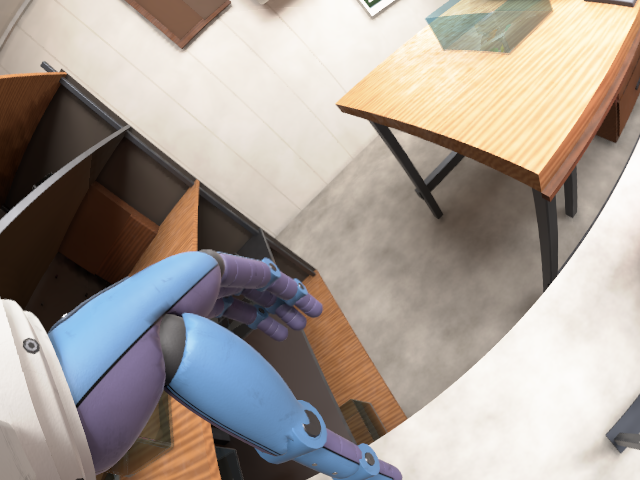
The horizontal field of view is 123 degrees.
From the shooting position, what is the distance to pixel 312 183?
2.495 meters

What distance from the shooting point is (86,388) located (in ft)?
0.145

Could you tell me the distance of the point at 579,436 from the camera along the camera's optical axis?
0.725 ft

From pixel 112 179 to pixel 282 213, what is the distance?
4.951 ft

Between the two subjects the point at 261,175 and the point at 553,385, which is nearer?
the point at 553,385

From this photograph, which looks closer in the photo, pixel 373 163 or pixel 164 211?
pixel 164 211

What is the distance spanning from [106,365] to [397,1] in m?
2.810

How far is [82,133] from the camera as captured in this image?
1.036 meters

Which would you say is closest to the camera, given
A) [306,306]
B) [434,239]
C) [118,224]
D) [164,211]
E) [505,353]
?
[306,306]

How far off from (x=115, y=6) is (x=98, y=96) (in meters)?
0.669

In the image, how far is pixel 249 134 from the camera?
82.71 inches

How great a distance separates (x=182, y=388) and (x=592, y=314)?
0.495 metres

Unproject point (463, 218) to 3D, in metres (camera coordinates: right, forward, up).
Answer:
(0.775, 1.477, 0.116)

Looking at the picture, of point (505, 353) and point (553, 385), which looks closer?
point (553, 385)

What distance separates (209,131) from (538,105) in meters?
2.041

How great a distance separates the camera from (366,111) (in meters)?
0.928

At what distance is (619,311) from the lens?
263 millimetres

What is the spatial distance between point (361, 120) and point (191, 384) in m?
2.536

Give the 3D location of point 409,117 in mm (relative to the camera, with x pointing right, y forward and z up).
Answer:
(247, 749, 338)

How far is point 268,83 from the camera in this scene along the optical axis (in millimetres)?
1951

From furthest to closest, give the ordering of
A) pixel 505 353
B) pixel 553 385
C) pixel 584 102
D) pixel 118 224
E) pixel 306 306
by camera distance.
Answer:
pixel 118 224, pixel 584 102, pixel 505 353, pixel 553 385, pixel 306 306

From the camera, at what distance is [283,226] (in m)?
2.606

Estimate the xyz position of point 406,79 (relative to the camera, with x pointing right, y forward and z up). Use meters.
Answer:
(0.295, 0.884, 0.548)
